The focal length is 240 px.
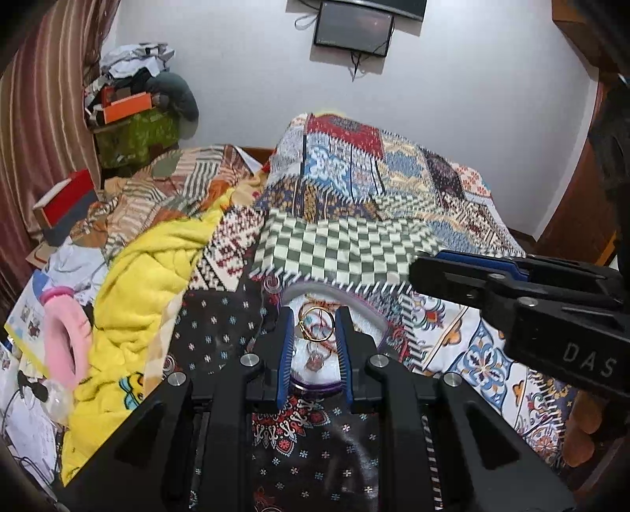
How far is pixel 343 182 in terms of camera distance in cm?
54.1

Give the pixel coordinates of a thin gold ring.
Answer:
(315, 325)

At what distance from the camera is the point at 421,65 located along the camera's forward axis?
0.98 metres

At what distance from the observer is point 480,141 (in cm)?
122.6

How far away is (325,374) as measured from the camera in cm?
16.7

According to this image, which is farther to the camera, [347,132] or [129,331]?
[347,132]

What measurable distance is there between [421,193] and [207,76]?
141.2cm

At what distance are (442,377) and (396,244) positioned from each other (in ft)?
0.83

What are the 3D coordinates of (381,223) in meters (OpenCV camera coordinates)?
(0.098, -0.045, 0.351)

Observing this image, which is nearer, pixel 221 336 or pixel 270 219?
pixel 221 336

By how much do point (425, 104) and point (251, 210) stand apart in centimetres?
137.5

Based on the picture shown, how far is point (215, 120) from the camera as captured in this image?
1290 mm

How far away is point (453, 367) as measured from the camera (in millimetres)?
203

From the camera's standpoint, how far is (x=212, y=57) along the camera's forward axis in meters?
0.99

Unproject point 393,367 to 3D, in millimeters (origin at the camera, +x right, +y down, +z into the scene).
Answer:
(27, 39, 73)

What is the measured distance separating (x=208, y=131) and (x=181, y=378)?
65.80 inches

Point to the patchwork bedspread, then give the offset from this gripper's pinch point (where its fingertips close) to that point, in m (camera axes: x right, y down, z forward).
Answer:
[354,252], offset (0.048, -0.036, 0.162)

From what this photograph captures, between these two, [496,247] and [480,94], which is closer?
[496,247]

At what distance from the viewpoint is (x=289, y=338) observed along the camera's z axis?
0.10 metres
